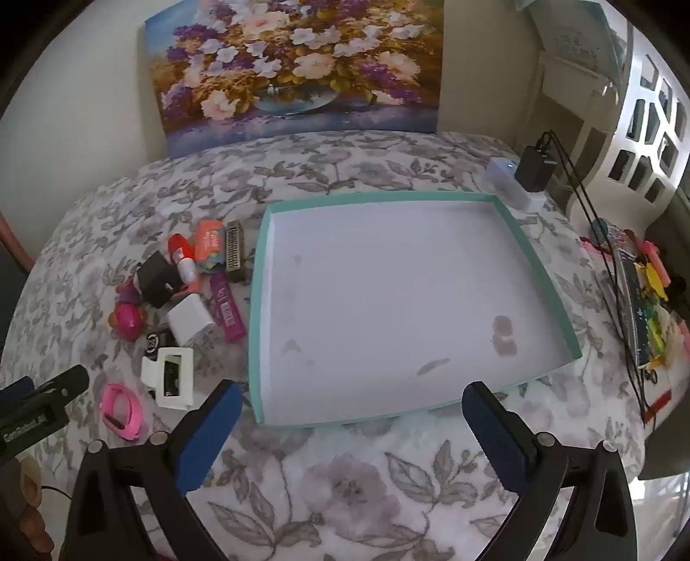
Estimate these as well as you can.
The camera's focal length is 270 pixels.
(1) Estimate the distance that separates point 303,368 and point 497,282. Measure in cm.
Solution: 21.5 cm
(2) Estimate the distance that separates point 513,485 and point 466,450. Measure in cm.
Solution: 14.4 cm
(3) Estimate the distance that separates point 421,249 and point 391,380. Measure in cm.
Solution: 14.6 cm
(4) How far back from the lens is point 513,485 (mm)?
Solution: 54 mm
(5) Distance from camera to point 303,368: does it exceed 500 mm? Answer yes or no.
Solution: no
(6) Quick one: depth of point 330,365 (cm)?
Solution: 21.4 cm
